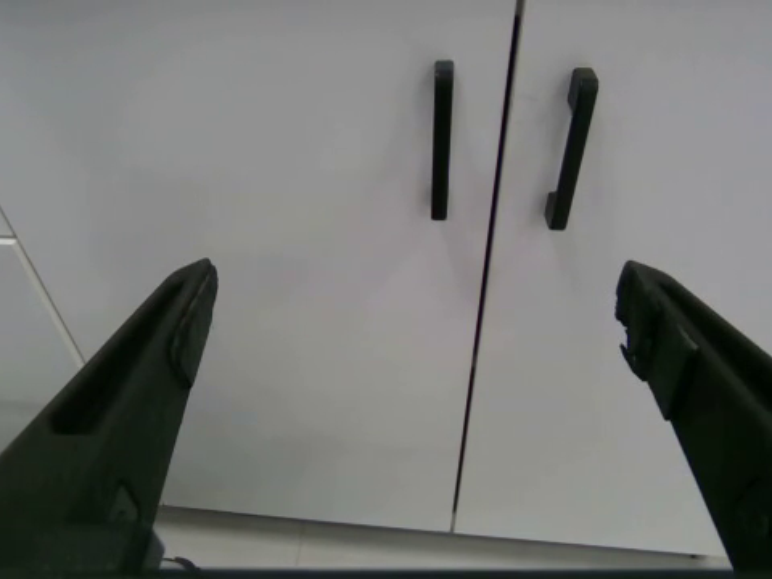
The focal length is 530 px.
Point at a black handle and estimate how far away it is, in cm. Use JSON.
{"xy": [584, 86], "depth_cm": 32.4}
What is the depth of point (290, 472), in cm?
66.1
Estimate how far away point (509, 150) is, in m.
0.38
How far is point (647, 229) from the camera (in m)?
0.41
